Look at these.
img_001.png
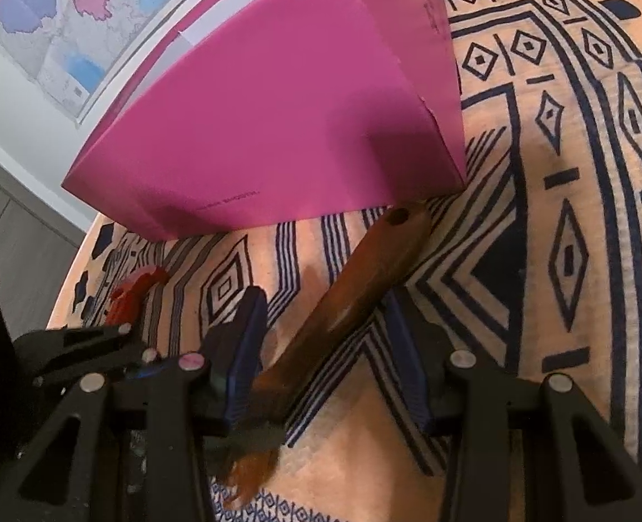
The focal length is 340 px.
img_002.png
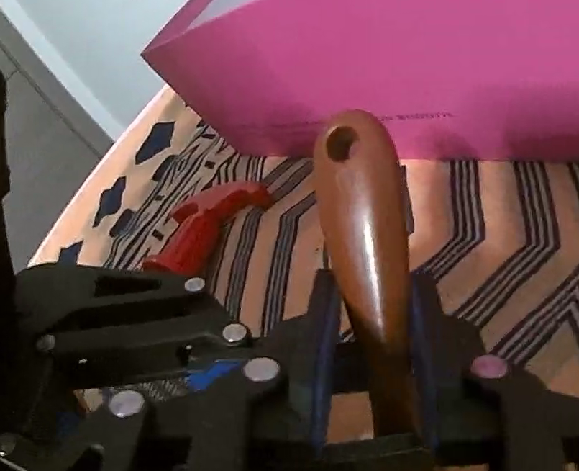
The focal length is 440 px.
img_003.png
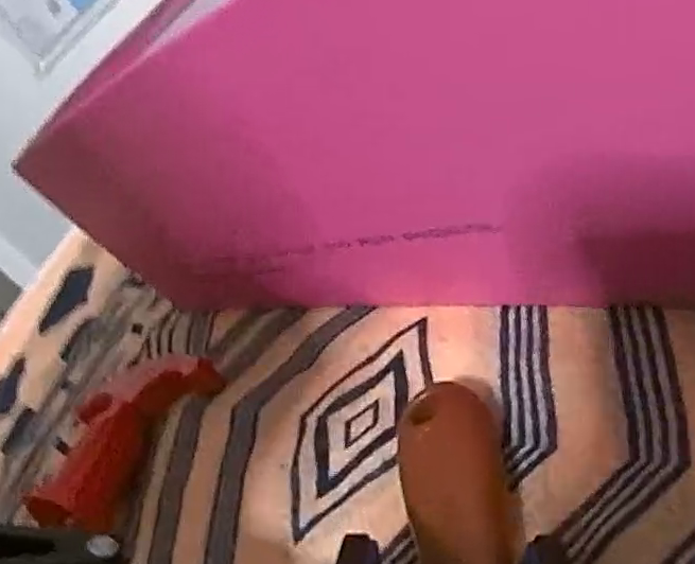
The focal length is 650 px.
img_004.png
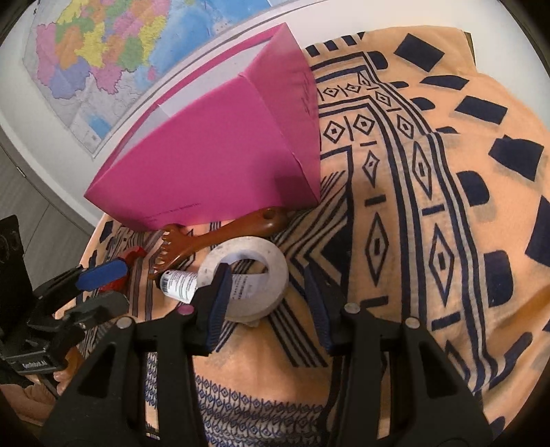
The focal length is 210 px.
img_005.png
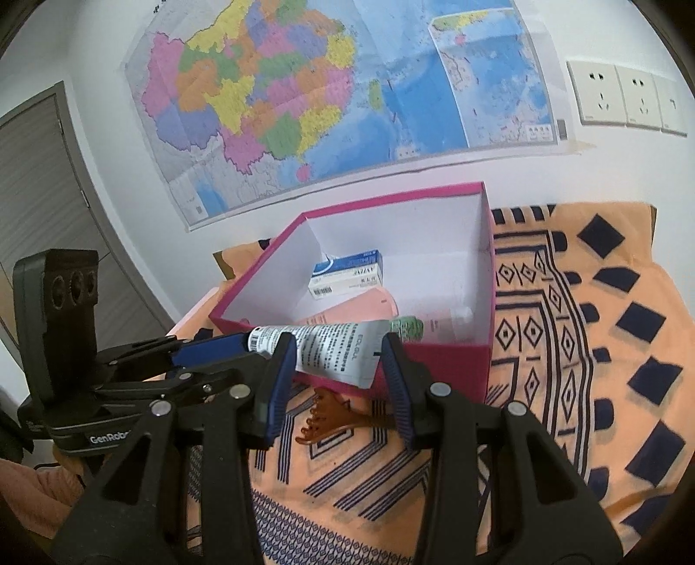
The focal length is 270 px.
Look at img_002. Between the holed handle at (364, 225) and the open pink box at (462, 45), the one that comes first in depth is the holed handle.
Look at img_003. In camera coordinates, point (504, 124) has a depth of 12.1 cm.
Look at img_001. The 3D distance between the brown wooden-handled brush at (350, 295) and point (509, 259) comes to 6.0 cm.
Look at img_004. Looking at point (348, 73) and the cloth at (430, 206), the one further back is point (348, 73).
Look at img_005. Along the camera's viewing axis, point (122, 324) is 106.9 cm out.
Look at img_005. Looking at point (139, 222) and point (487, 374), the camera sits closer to point (487, 374).
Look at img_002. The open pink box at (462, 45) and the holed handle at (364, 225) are 7.6 cm apart.
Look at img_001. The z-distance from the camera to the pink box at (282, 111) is 11.0 cm.
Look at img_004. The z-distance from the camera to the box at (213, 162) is 13.0 cm.
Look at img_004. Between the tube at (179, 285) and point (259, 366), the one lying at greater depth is the tube at (179, 285).
